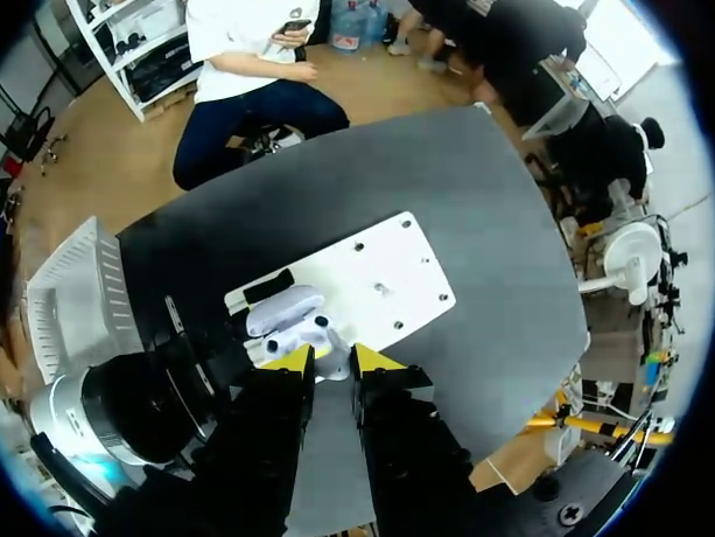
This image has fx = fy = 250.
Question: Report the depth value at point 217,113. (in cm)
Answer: About 62.4 cm from the camera.

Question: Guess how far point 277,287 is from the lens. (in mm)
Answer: Approximately 293 mm.

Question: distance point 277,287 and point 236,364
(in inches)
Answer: Just about 5.1 in.

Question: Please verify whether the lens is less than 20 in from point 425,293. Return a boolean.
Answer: True

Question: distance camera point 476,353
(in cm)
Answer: Estimated at 35.5 cm.

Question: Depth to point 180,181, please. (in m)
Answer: Somewhere near 0.641 m.

